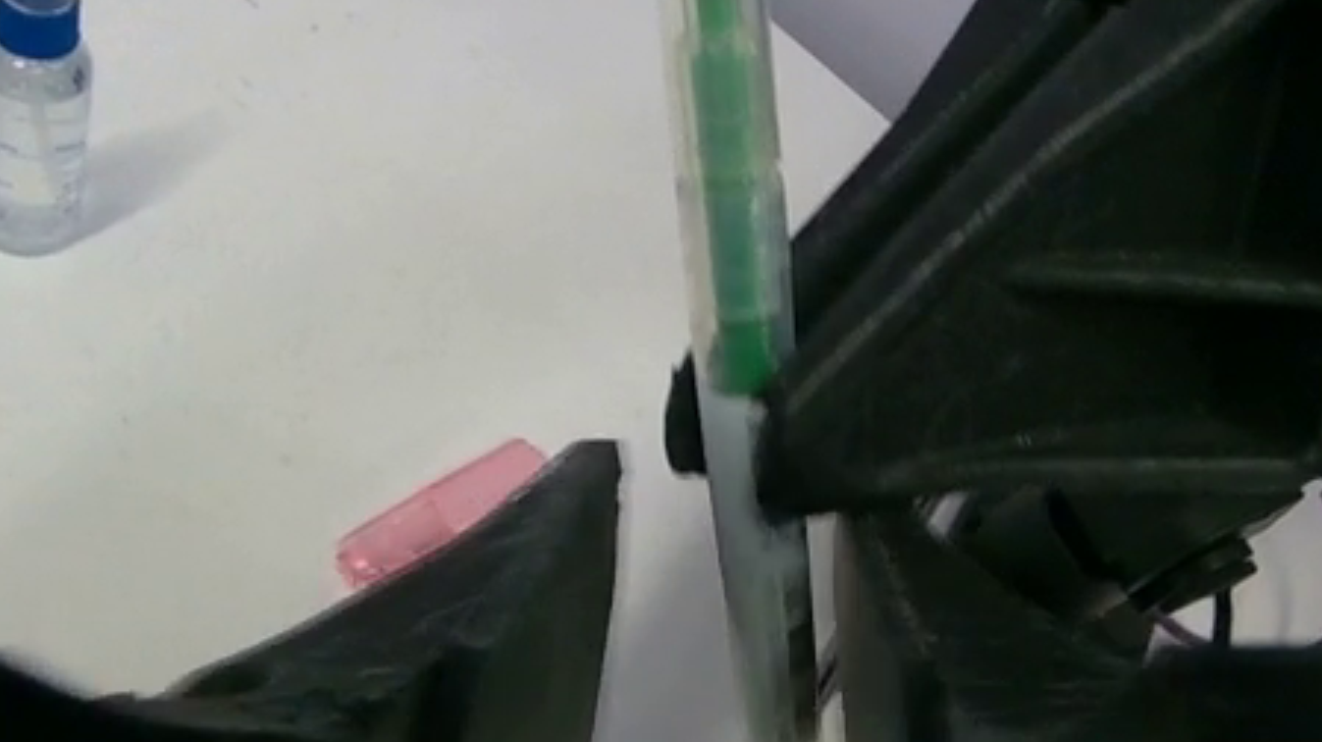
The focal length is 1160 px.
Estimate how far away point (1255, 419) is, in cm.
14.6
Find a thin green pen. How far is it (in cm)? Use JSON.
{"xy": [728, 184], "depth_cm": 10.9}
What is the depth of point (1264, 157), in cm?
14.0
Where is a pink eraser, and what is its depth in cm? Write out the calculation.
Position in the image: (407, 531)
Edge pixels: (340, 573), (543, 453)
Size in the image = √((543 - 340)² + (573 - 453)²) = 236 px
True size ≈ 8.5 cm
Distance = focal length · true size / size in the image = 1160 · 8.5 / 236 = 41.8 cm
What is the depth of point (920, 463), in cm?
12.4
